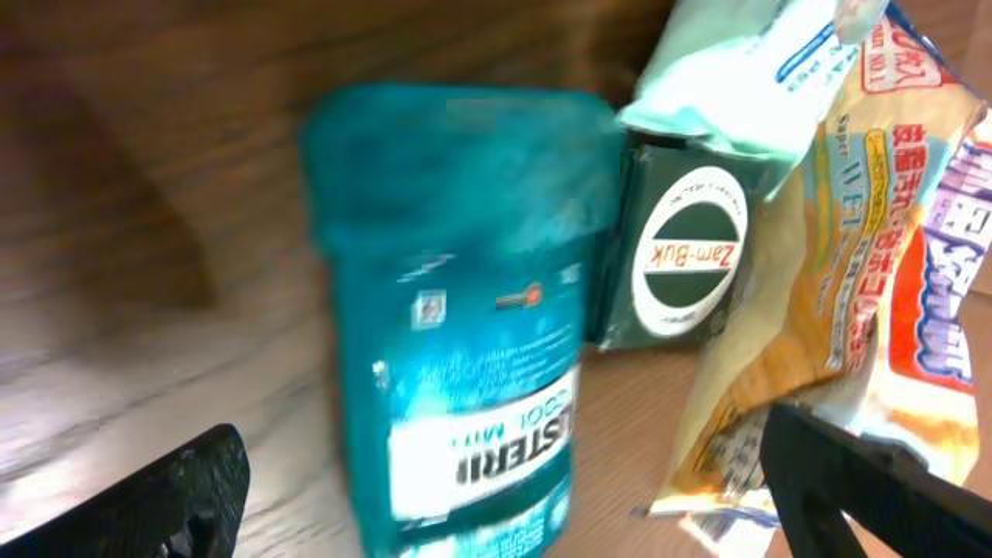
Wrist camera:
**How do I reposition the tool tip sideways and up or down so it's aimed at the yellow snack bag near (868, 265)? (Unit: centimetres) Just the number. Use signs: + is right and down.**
11.4, -1.1

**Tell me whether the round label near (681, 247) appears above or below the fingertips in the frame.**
above

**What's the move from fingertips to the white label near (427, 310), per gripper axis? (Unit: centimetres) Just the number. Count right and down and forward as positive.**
-1.4, -1.8, 2.6

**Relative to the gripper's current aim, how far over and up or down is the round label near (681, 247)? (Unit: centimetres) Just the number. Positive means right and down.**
6.0, -1.3

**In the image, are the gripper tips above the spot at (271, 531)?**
yes

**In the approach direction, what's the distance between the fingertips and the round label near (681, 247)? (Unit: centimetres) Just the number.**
7.9

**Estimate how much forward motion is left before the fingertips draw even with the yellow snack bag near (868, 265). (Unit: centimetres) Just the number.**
6.8

